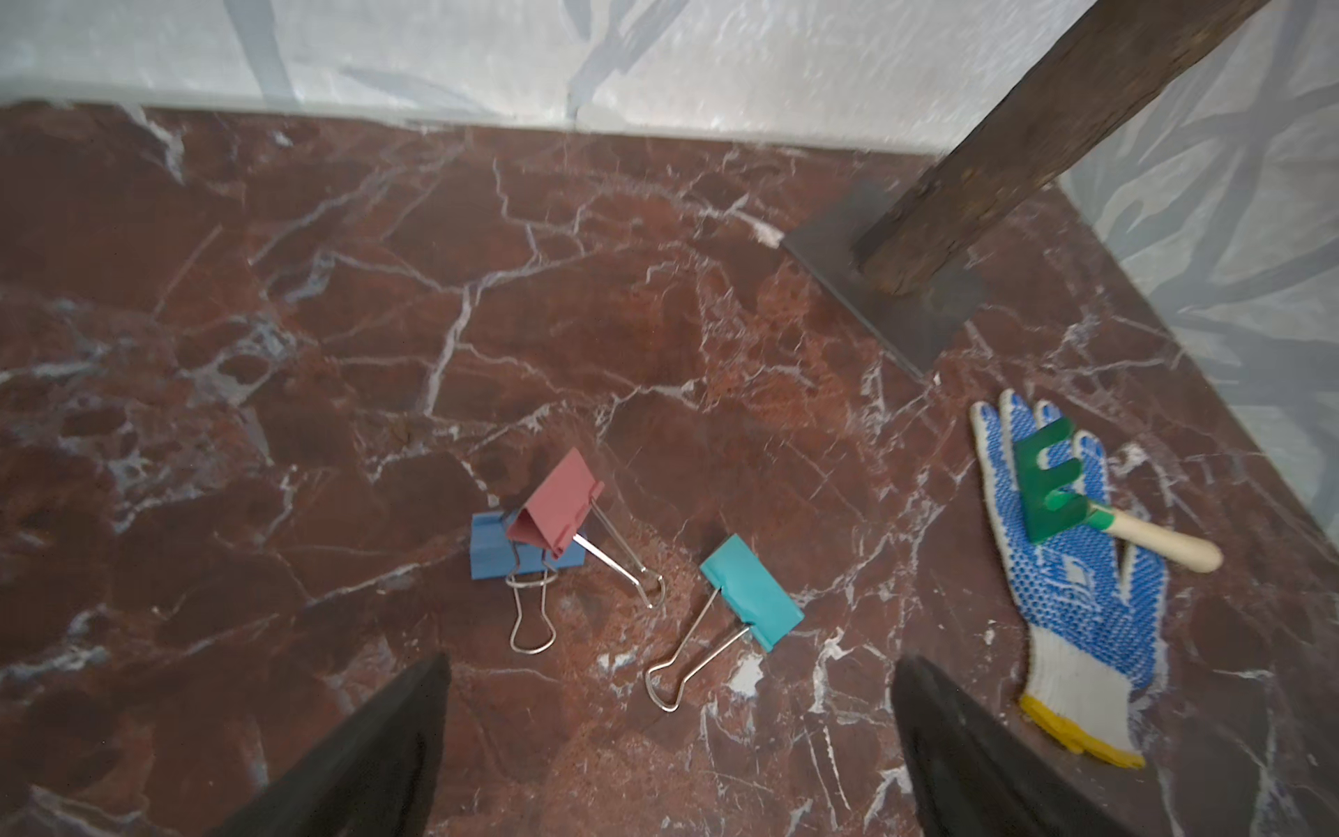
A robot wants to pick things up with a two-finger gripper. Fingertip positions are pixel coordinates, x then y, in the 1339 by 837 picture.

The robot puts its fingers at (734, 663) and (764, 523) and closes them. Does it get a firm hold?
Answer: No

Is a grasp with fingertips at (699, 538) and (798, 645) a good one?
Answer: Yes

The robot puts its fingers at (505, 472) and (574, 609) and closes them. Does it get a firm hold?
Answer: Yes

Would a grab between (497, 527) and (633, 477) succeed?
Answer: No

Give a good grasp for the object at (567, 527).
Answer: [[517, 481], [577, 583]]

